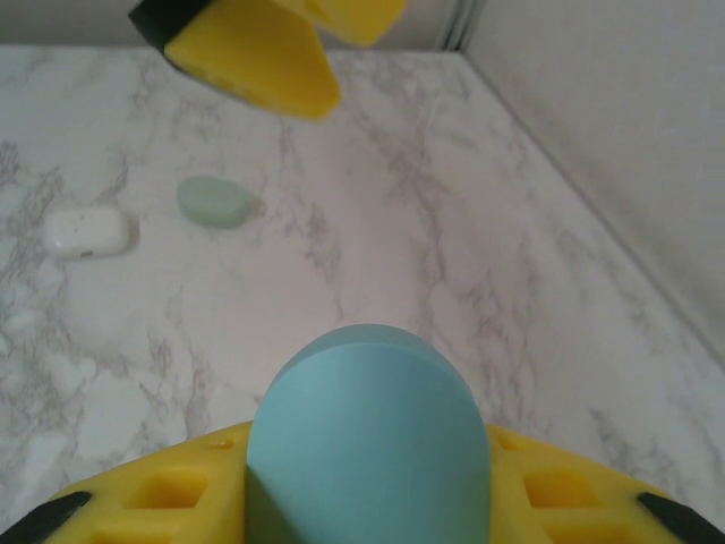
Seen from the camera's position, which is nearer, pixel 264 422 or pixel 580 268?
pixel 264 422

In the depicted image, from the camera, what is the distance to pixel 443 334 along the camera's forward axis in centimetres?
38.7

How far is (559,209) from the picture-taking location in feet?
1.73

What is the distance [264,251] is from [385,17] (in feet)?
1.06

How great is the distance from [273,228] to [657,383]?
382 millimetres

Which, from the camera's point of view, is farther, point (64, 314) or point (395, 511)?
point (64, 314)

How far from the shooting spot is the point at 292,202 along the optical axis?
0.44m

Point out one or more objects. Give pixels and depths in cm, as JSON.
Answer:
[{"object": "blue charging case", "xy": [368, 442], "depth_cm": 7.0}]

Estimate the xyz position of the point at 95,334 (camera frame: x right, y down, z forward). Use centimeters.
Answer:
(-19.3, 4.3, 32.1)

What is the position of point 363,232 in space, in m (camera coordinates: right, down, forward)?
(0.000, -0.041, 0.436)

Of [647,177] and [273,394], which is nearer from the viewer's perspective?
[273,394]

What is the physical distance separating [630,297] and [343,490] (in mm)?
488

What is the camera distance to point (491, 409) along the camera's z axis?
1.165ft

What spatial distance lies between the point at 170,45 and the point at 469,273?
34.1 centimetres

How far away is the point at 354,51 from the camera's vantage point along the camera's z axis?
63.9 centimetres

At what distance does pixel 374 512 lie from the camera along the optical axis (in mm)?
69

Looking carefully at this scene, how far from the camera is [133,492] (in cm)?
6.4

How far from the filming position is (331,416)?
71 mm
